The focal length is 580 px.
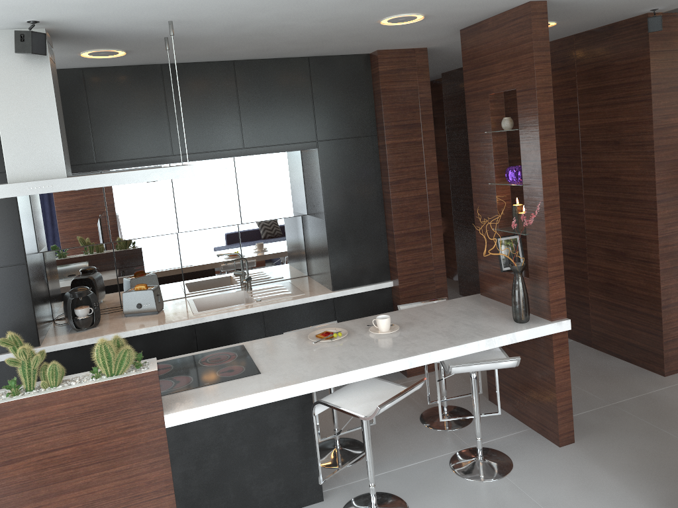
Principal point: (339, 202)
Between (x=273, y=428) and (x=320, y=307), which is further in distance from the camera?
(x=320, y=307)

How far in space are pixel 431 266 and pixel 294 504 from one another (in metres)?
2.12

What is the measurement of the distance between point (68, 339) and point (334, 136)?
92.2 inches

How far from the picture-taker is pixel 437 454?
3472 mm

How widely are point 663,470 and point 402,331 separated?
1.54 meters

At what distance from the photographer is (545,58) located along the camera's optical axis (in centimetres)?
322

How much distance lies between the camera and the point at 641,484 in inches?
118

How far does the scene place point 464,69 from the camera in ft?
12.6

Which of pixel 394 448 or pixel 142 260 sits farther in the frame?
pixel 142 260

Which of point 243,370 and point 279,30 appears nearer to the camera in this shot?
point 243,370

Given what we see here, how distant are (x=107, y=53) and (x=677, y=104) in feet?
12.4

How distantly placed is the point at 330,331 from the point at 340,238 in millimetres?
1112

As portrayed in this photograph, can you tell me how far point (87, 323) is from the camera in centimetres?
411

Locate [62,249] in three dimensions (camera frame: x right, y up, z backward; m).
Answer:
(-2.03, -0.35, -4.30)

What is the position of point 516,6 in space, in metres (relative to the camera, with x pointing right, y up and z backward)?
(1.00, 1.10, -3.28)

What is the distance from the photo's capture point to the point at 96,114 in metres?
3.88

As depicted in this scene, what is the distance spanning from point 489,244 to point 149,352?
245 centimetres

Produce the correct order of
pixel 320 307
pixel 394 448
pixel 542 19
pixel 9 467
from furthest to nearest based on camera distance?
pixel 320 307, pixel 394 448, pixel 542 19, pixel 9 467

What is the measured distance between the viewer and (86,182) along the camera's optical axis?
2696 mm

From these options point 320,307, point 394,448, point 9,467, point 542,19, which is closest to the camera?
point 9,467

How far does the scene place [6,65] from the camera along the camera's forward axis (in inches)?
104

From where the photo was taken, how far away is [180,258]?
4.78 m

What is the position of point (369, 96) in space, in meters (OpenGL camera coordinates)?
(0.23, 0.81, -4.52)
